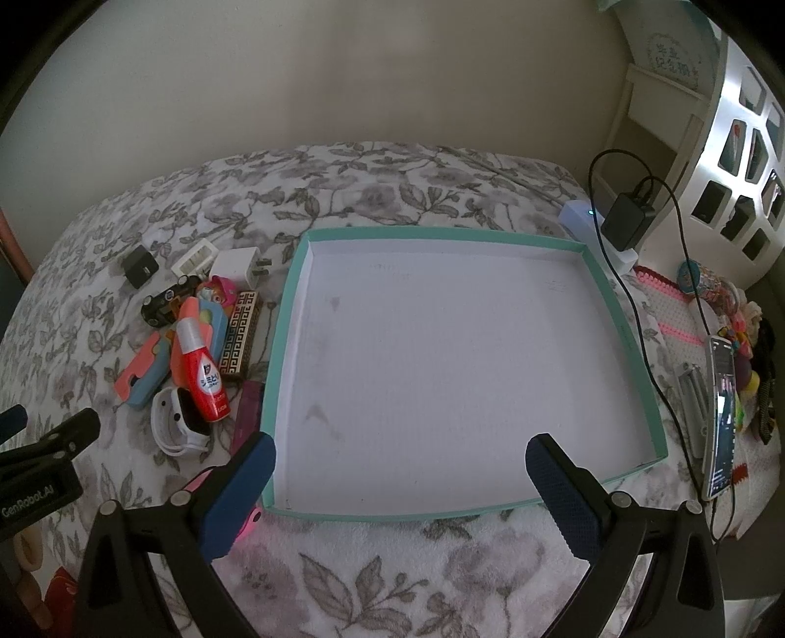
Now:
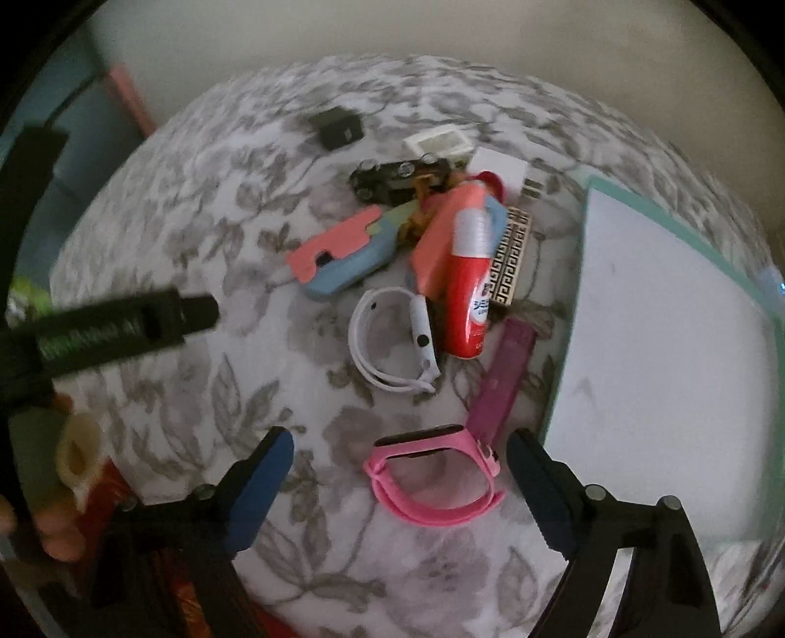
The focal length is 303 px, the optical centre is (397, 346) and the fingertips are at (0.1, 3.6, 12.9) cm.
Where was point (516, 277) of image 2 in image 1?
[244, 348]
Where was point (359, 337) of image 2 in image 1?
[158, 428]
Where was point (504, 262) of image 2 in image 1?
[234, 341]
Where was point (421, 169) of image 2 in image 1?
[177, 291]
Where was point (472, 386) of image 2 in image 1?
[231, 439]
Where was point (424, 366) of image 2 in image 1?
[183, 434]
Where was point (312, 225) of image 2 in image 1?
[131, 355]
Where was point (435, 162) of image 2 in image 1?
[186, 281]
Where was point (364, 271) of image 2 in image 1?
[157, 380]
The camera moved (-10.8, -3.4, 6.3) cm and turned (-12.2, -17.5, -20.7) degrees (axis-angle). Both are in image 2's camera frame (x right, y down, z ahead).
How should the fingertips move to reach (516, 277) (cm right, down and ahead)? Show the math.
Same point in image 1: (244, 348)
Lens distortion: too large to triangulate
Estimated depth ≈ 16.5 cm
Right of the camera ≈ 7.0 cm
Down from the camera ≈ -4.1 cm
Offset = (right, down, depth) - fingertips = (7.0, -4.1, 16.5) - (0.1, 3.6, 12.9) = (6.9, -7.7, 3.6) cm
Would closing now pinch that exact spot? no
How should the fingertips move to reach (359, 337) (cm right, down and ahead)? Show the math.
Same point in image 1: (158, 428)
Lens distortion: too large to triangulate
Estimated depth ≈ 16.3 cm
Right of the camera = (x - centre x) * depth / focal length = (359 - 397) * 16.3 / 303 = -2.0 cm
Down from the camera = (y - centre y) * depth / focal length = (337 - 346) * 16.3 / 303 = -0.5 cm
Offset = (right, down, depth) - fingertips = (-2.0, -0.5, 16.3) - (0.1, 3.6, 12.9) = (-2.1, -4.1, 3.4) cm
Would closing now pinch that exact spot? no
